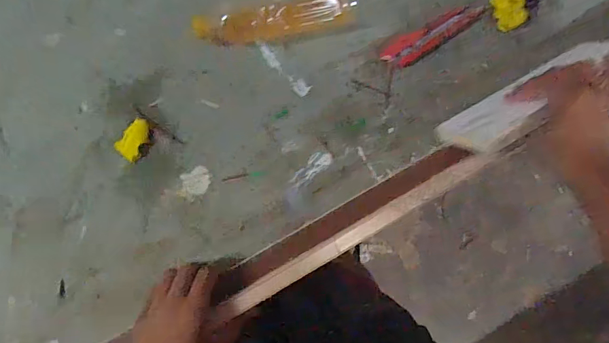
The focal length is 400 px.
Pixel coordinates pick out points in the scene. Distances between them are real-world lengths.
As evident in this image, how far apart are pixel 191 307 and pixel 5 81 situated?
359 millimetres

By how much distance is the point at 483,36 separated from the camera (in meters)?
0.556

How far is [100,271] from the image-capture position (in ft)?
1.517

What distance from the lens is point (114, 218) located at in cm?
46.9

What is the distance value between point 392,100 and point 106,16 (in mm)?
371

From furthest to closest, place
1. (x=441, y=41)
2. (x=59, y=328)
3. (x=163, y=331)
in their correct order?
(x=441, y=41) > (x=59, y=328) > (x=163, y=331)

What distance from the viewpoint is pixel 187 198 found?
1.582ft

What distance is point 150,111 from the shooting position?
0.485m

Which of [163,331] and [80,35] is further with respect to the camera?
[80,35]

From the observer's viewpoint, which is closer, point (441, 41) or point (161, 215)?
point (161, 215)

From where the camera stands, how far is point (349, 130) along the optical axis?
51.6 centimetres

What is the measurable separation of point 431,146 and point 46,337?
517 millimetres

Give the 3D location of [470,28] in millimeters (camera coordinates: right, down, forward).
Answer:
(220, -190, 550)

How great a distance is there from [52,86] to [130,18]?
0.125m

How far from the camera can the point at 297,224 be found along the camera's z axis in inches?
19.39

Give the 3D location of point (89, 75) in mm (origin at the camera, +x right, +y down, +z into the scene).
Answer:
(-261, -116, 479)

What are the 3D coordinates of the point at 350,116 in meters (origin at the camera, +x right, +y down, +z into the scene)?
(0.058, -0.070, 0.518)

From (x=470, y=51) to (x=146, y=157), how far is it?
0.445m

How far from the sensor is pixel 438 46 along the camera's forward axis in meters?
0.545

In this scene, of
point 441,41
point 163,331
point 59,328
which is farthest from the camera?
point 441,41

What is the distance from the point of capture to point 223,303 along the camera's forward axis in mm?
416

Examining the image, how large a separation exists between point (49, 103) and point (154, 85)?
128 millimetres

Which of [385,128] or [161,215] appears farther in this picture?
[385,128]
